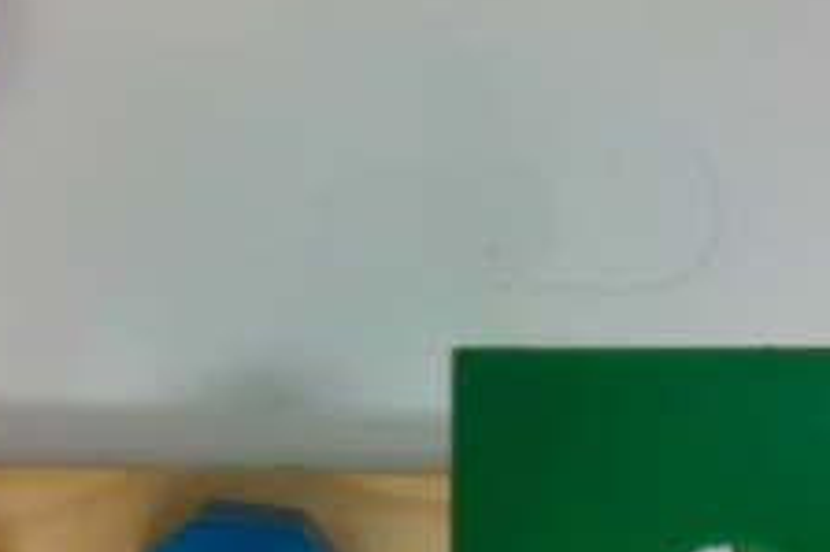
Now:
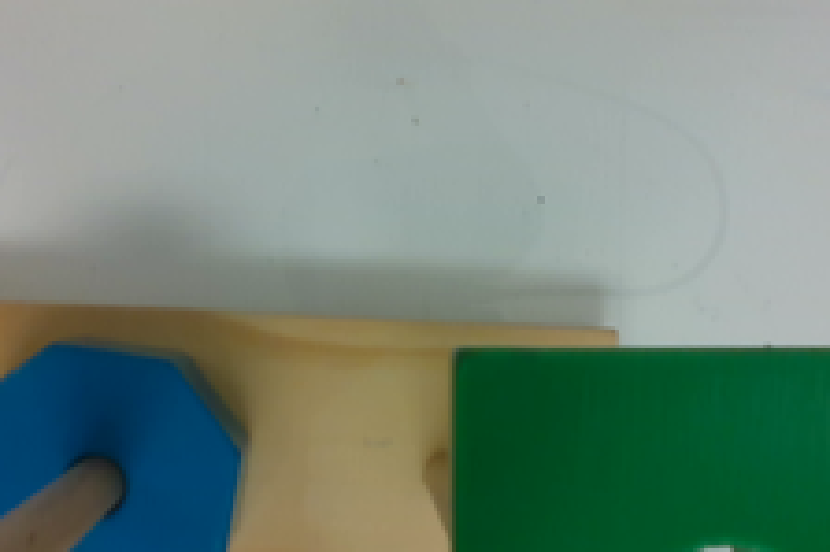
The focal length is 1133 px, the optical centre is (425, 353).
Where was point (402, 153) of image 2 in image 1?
[492, 318]
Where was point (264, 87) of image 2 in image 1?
[368, 262]
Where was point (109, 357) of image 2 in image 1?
[247, 530]
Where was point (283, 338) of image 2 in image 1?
[391, 496]
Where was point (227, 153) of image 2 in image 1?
[335, 322]
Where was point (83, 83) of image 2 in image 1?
[206, 263]
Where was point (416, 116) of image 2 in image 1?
[505, 285]
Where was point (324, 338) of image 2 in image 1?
[428, 495]
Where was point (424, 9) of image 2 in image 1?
[511, 189]
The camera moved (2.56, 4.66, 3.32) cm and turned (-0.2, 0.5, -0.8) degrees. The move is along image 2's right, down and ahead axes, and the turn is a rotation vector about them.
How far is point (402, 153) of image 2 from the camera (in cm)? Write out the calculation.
Same point in image 1: (492, 318)
Lens distortion: small
Corrected for the turn = (492, 318) rotated by (0.2, -0.5, 0.8) degrees = (483, 315)
Parallax in y = 315 - 153 = 162 px
Pixels from centre = 315 - 353 = -38 px
Depth = (focal length * move down - pixels from centre * move ahead) / parallax = (1133 * 4.66 - (-38) * 3.32) / 162 = (5279.78 - (-126.16)) / 162 = 5405.94 / 162 = 33.4 cm
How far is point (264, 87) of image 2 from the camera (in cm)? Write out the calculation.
Same point in image 1: (368, 262)
Lens distortion: small
Corrected for the turn = (368, 262) rotated by (0.2, -0.5, 0.8) degrees = (359, 257)
Parallax in y = 257 - 87 = 170 px
Pixels from centre = 257 - 353 = -96 px
Depth = (focal length * move down - pixels from centre * move ahead) / parallax = (1133 * 4.66 - (-96) * 3.32) / 170 = (5279.78 - (-318.72)) / 170 = 5598.5 / 170 = 32.9 cm
